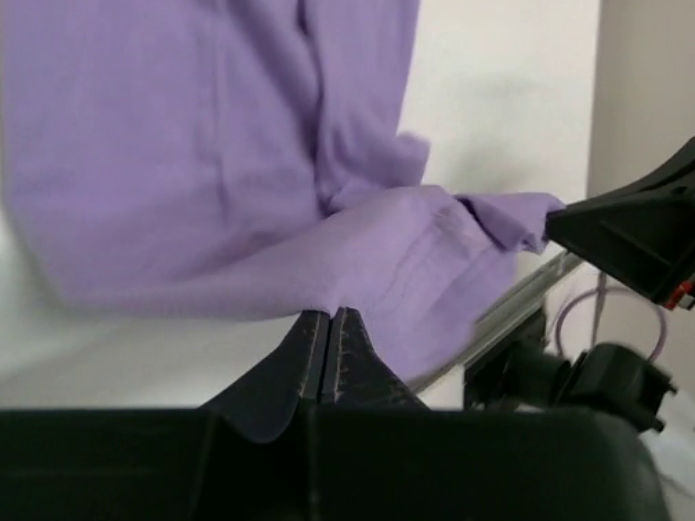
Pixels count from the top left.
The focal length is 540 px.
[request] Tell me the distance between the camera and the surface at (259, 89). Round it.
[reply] about 28 cm
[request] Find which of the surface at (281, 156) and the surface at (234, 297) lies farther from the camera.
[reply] the surface at (281, 156)
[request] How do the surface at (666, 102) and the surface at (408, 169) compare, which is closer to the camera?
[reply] the surface at (408, 169)
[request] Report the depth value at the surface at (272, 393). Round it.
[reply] about 9 cm
